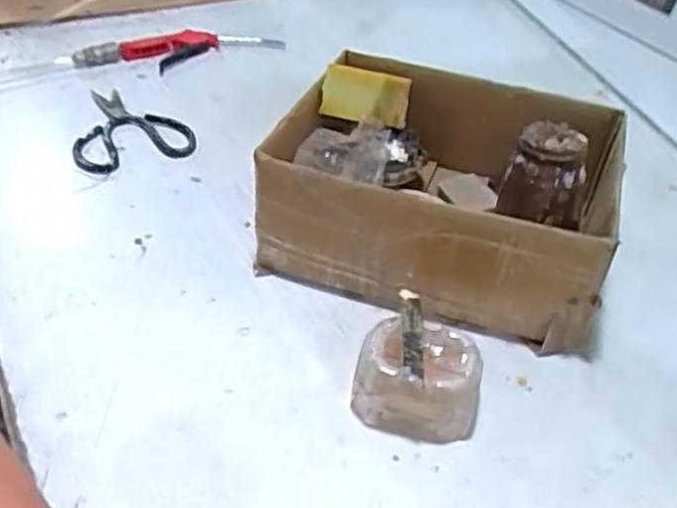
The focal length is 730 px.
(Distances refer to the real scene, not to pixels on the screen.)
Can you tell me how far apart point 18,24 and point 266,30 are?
14.90 inches

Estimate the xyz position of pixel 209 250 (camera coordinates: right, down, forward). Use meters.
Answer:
(-0.131, -0.004, 0.744)

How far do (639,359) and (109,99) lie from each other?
0.70 metres

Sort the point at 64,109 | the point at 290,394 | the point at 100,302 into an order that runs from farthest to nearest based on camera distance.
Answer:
1. the point at 64,109
2. the point at 100,302
3. the point at 290,394

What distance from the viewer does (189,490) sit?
20.87 inches

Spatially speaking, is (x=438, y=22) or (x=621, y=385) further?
(x=438, y=22)

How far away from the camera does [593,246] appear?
0.58 metres

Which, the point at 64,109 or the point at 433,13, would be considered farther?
the point at 433,13

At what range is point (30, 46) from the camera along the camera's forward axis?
106.6 cm

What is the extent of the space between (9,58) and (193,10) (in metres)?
0.29

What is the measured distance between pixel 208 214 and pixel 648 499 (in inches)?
19.86

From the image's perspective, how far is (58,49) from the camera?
3.432 ft

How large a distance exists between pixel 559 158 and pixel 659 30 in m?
0.77

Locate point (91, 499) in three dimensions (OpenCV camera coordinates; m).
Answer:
(-0.175, 0.174, 0.518)

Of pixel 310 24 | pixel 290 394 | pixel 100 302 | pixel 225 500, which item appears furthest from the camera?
pixel 310 24

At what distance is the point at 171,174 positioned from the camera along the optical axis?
84.3cm

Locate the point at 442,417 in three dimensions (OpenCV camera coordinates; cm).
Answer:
(8.3, 12.9, 57.4)

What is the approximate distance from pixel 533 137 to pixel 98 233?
1.453 ft

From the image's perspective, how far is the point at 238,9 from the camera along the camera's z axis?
3.935ft

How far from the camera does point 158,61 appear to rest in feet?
3.44

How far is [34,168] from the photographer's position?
841mm

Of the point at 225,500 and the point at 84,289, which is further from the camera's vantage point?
the point at 84,289

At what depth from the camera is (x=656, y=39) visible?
121.4cm
